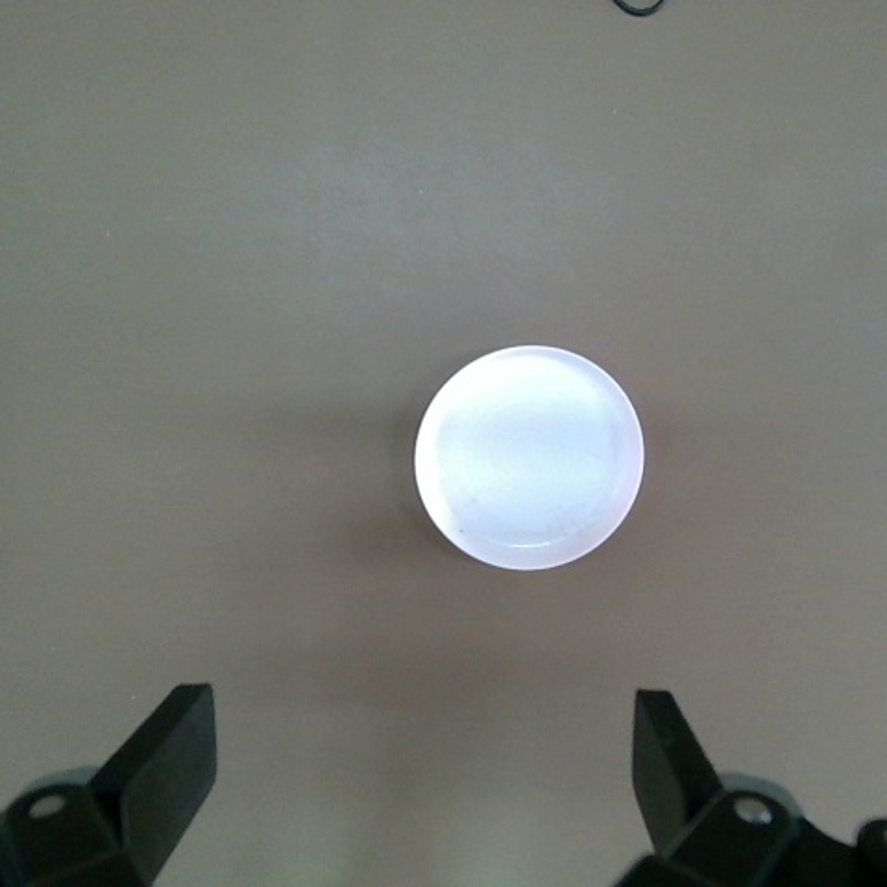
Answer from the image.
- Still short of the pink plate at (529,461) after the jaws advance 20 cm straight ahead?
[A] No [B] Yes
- B
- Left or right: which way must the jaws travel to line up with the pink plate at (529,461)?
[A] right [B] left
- A
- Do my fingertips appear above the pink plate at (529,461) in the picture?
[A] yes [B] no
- B
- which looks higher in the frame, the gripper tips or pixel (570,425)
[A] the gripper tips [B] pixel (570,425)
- B
